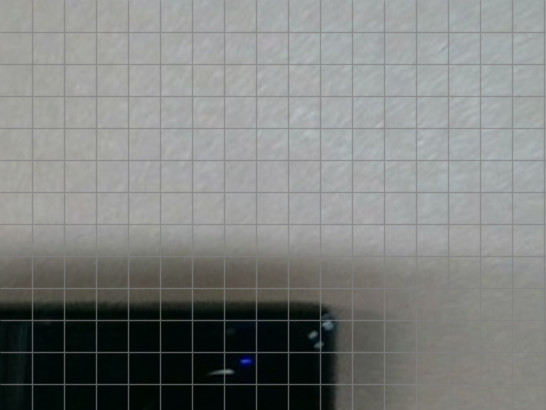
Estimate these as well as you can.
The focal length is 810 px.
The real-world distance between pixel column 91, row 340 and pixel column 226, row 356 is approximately 0.8 inches.
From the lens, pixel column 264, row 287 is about 5.5 inches away.
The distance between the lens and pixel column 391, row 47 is 5.5 inches.
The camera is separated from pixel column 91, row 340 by 4.9 inches.
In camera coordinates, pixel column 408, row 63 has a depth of 5.5 inches.
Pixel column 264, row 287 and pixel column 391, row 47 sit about 1.7 inches from each other.
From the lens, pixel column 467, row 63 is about 5.5 inches away.
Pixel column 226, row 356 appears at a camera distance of 4.9 inches.
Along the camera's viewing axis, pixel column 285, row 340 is 4.9 inches out.
